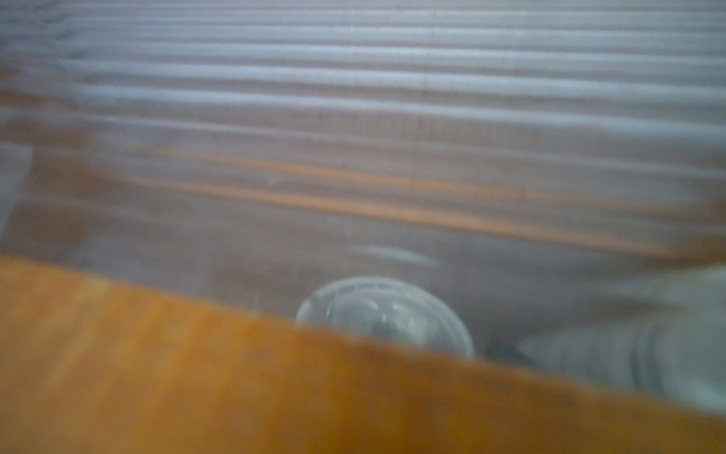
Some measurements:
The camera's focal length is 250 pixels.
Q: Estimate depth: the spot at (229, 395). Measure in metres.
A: 0.083 metres
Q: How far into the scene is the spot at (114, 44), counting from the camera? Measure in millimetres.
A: 422 millimetres
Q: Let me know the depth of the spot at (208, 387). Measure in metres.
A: 0.073 metres
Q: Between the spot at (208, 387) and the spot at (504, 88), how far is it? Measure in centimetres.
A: 35.1 centimetres
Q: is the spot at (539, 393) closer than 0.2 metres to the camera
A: Yes
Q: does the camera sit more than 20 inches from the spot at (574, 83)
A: No
